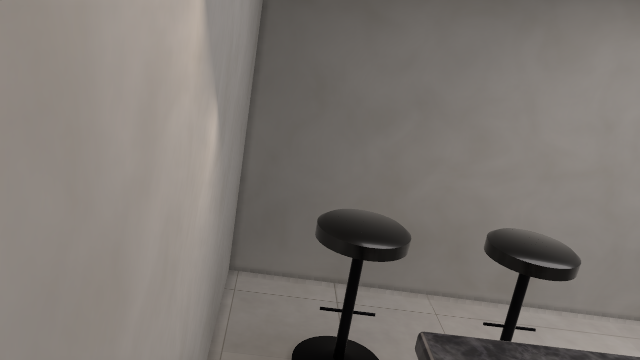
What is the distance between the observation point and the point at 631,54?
123.90 inches

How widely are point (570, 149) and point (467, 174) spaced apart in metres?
0.624

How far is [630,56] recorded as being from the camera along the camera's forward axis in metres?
3.150

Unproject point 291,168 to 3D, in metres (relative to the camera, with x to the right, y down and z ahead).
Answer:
(-0.167, -0.067, 3.252)

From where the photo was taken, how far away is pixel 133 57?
60.6 cm

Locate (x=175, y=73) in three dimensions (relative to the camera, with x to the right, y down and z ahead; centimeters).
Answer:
(-22.2, -16.4, 85.5)

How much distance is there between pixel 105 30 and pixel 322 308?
2.188 metres

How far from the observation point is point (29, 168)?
38.4 centimetres

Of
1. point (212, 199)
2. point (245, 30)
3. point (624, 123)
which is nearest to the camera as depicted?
point (212, 199)

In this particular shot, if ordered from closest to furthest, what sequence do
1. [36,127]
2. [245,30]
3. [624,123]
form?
[36,127] → [245,30] → [624,123]

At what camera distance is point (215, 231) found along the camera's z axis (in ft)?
6.647

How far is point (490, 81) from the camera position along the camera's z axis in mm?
3155

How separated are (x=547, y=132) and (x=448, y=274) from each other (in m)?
1.047

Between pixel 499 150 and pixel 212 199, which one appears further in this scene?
pixel 499 150

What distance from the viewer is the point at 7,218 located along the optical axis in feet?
1.186

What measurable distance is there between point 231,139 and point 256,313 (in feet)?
3.964

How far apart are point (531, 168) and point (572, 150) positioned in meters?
0.259

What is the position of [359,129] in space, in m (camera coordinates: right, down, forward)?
(0.227, -0.291, 3.202)

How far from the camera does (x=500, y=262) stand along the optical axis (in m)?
2.464

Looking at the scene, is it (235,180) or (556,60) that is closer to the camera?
(235,180)

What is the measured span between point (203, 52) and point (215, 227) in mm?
995

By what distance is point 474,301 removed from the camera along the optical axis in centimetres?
355.6

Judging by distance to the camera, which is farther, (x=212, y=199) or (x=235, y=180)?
(x=235, y=180)
